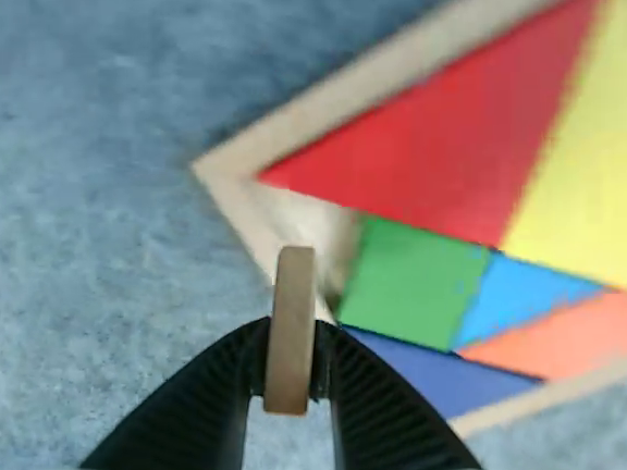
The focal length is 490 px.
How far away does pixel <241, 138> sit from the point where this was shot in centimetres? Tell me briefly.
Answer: The z-distance from the camera to pixel <241, 138> is 12.7 centimetres.
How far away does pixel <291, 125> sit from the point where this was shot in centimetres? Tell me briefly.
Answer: The z-distance from the camera to pixel <291, 125> is 12.5 centimetres.
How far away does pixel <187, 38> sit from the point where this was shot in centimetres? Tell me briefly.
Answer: The z-distance from the camera to pixel <187, 38> is 12.5 centimetres.
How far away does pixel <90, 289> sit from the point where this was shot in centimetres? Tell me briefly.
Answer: The z-distance from the camera to pixel <90, 289> is 15.5 centimetres.
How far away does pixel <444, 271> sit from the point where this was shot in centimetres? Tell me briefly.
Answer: The z-distance from the camera to pixel <444, 271> is 13.8 centimetres.
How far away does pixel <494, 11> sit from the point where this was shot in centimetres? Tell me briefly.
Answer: The z-distance from the camera to pixel <494, 11> is 11.3 centimetres.
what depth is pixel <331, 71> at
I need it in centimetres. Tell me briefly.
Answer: The camera is separated from pixel <331, 71> by 12.8 centimetres.
